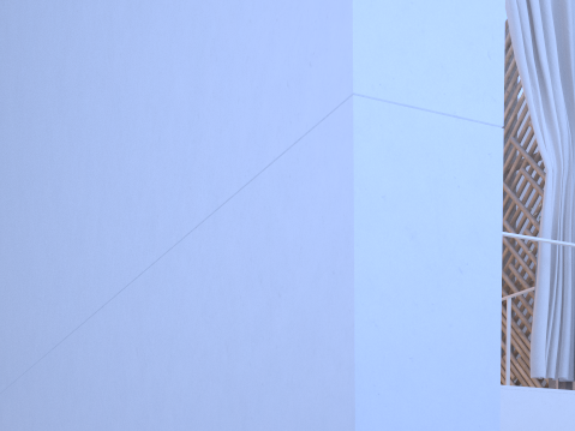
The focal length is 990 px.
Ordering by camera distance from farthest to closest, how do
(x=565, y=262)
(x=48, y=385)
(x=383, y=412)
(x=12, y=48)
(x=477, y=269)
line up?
1. (x=565, y=262)
2. (x=12, y=48)
3. (x=48, y=385)
4. (x=477, y=269)
5. (x=383, y=412)

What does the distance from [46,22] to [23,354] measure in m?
0.91

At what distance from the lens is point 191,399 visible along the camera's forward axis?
5.34ft

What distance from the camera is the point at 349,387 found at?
3.63 feet

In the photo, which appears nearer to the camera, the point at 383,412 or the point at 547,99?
the point at 383,412

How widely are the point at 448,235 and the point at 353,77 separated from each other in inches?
7.3

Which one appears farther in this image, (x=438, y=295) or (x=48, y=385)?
(x=48, y=385)

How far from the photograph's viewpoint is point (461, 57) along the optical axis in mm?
1246

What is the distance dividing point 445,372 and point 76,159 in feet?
5.00

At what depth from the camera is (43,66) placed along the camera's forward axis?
2.89m

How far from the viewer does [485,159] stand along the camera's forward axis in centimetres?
123

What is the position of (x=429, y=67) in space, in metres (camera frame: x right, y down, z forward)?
(0.16, -0.15, 1.23)

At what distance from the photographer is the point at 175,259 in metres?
1.75

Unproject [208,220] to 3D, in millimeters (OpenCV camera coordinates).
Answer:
(-116, 10, 1603)

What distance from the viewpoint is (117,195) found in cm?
213

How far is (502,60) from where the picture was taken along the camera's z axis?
1269mm

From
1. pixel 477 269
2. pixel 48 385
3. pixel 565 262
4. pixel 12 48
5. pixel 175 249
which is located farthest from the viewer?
pixel 565 262

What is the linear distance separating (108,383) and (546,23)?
240cm

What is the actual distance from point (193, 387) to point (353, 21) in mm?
648

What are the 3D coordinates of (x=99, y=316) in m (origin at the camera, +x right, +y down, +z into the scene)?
(-0.40, 0.21, 2.25)

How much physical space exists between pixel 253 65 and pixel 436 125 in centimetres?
34

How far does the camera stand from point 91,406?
2.30m

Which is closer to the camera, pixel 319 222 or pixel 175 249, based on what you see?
pixel 319 222
